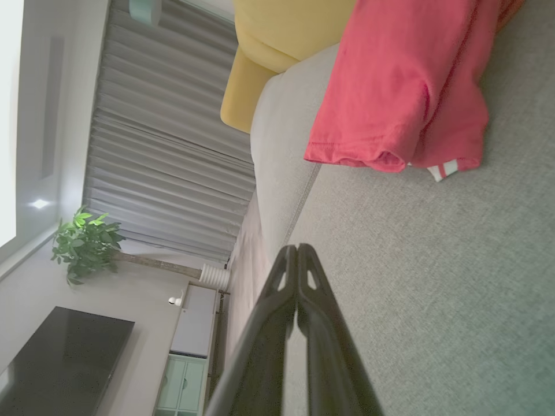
The photo places the point at (14, 99) at a depth of 8.8 feet.
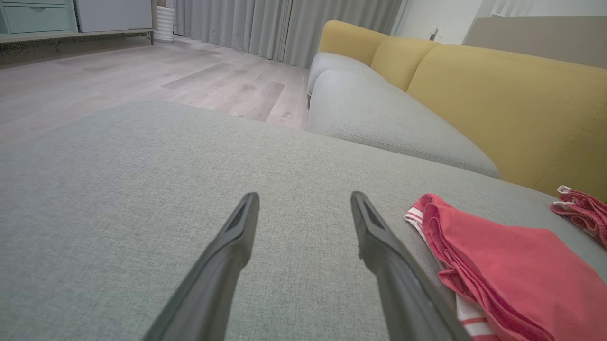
The photo places the point at (280, 67) at a depth of 9.9 feet.
